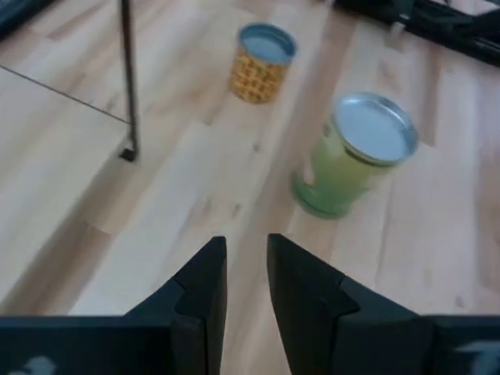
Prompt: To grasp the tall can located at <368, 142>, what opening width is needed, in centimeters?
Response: Probably around 6.0 centimeters.

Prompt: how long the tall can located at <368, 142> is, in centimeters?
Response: Estimated 11.4 centimeters.

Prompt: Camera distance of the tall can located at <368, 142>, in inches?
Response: That's 9.7 inches.

